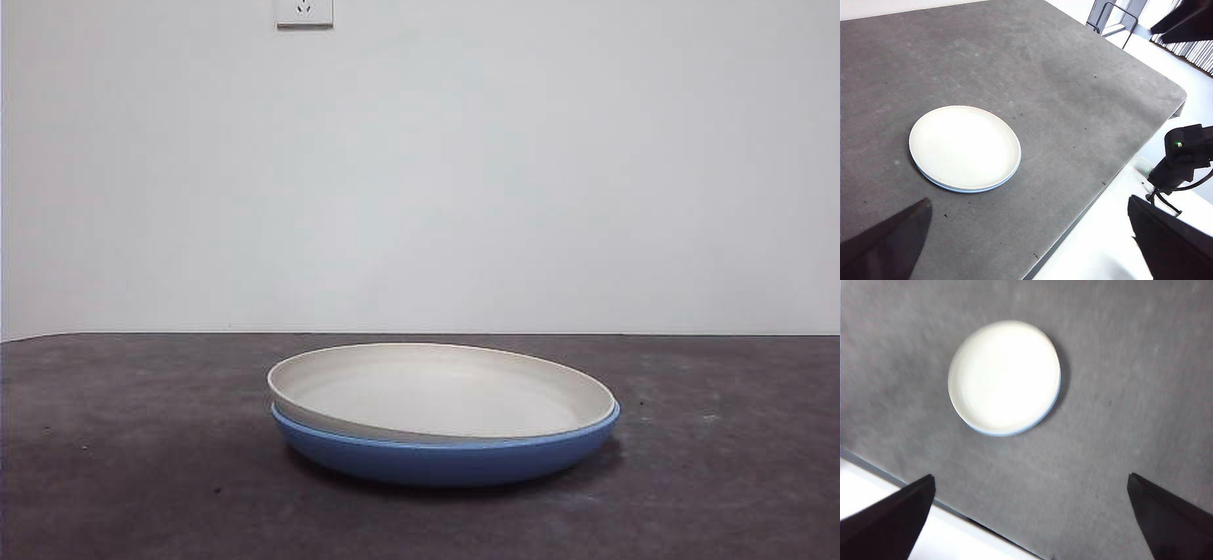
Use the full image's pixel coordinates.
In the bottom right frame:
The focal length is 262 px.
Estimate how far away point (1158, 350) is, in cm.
43.7
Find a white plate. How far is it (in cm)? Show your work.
Position in the image: (1004, 376)
Edges: (949, 397), (1058, 360)
Size in pixels = sqrt((1058 - 949)^2 + (397 - 360)^2) = 115 px
True size ≈ 20.6 cm
Distance = focal length * true size / size in pixels = 262 * 20.6 / 115 = 46.9 cm
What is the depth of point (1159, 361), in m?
0.430
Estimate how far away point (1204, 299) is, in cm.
44.7
